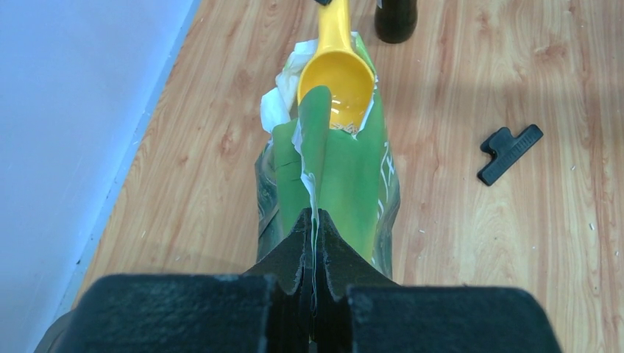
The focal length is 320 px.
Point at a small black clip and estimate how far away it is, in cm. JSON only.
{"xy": [505, 147], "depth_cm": 39.6}
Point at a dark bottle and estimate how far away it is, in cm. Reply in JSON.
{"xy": [395, 21], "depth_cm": 46.2}
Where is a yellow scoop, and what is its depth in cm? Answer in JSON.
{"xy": [336, 69], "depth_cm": 22.2}
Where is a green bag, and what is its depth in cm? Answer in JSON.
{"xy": [347, 165], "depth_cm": 17.6}
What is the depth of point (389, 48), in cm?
49.4
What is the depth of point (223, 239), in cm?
43.2
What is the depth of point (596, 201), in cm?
36.9
